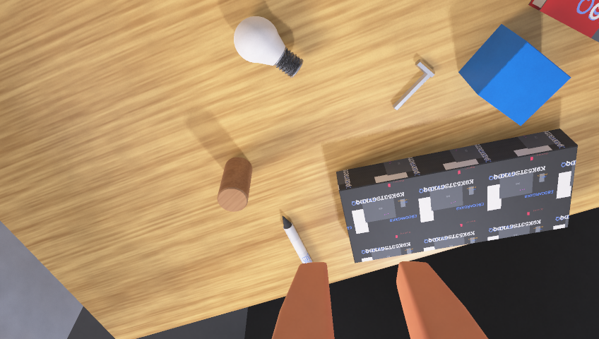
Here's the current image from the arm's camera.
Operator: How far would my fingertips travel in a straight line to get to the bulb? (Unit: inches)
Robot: 9.0 inches
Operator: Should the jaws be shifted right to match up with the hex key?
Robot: yes
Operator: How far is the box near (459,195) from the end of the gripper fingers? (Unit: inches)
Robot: 11.4 inches
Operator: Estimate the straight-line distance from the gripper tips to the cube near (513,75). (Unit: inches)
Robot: 9.8 inches
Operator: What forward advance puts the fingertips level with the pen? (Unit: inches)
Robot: 10.0 inches
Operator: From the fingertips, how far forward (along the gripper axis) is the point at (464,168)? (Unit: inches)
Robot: 9.0 inches
